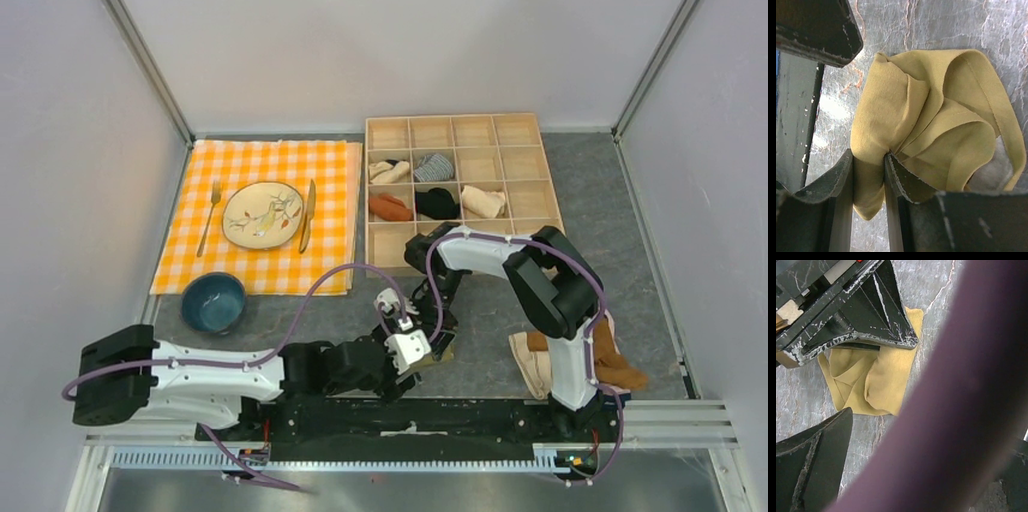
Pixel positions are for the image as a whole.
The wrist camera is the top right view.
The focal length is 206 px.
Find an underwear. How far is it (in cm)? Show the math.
Position in the image: (932, 131)
Edges: (850, 141), (1011, 107)
Size in the image = sqrt((1011 - 850)^2 + (141 - 107)^2) = 165 px
Actual size ≈ 9.2 cm
Distance = focal length * actual size / size in the image = 206 * 9.2 / 165 = 11.5 cm
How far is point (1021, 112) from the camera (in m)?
0.103
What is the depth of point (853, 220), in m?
0.208
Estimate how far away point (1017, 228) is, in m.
0.031
